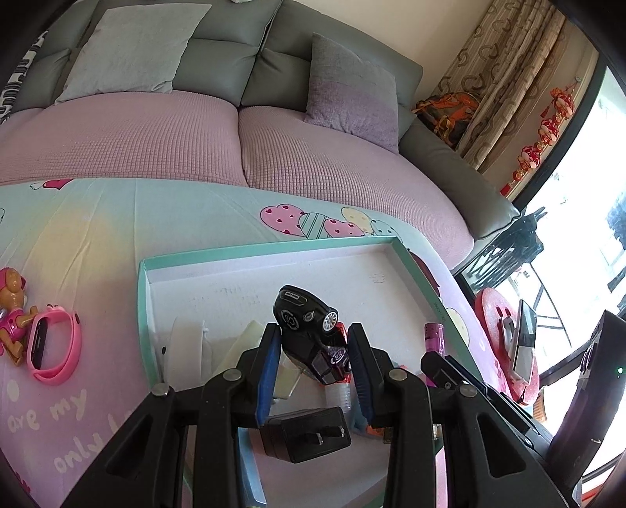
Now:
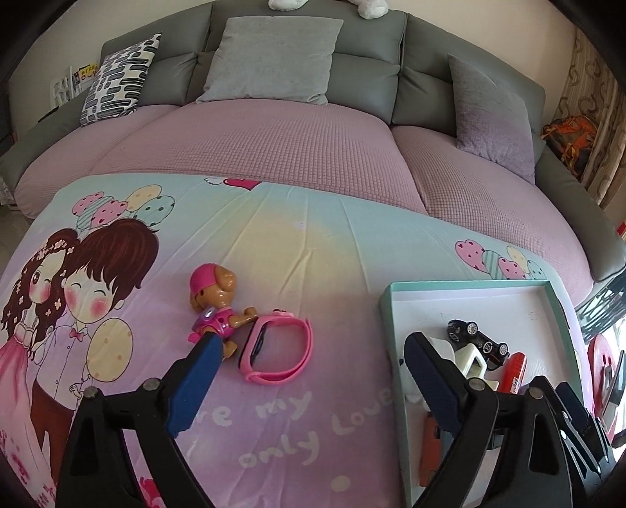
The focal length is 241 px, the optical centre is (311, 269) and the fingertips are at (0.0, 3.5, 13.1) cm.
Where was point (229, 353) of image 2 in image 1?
[16, 352]
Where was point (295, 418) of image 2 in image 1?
[78, 419]
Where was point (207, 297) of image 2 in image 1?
[2, 300]
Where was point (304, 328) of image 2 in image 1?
[70, 320]
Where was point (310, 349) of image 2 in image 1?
[73, 343]
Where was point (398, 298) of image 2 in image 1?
[159, 278]
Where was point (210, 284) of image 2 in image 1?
[1, 287]
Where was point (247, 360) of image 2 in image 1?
[29, 359]
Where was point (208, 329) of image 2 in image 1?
[2, 330]
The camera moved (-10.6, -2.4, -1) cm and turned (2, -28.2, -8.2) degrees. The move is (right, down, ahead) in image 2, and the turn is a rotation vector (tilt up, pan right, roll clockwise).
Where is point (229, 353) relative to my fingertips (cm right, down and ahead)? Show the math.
Match in image 1: (16, 352)
Lens distortion: too large to triangulate
Estimated depth ≈ 15.6 cm
Right of the camera ≈ -5.8 cm
Down from the camera ≈ 5.9 cm
Offset = (right, down, depth) - fingertips = (-5.8, 5.9, 15.6) - (0.0, 3.5, 13.1) = (-5.8, 2.4, 2.5) cm
Would the fingertips close on that exact spot? no
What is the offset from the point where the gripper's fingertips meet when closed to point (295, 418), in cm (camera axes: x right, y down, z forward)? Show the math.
Match in image 1: (78, 419)
Lens distortion: too large to triangulate
Estimated depth ≈ 15.3 cm
Right of the camera ≈ -1.2 cm
Down from the camera ≈ 11.1 cm
Offset = (right, down, depth) - fingertips = (-1.2, 11.1, 15.3) - (0.0, 3.5, 13.1) = (-1.2, 7.6, 2.2) cm
Would the fingertips close on that exact spot? no
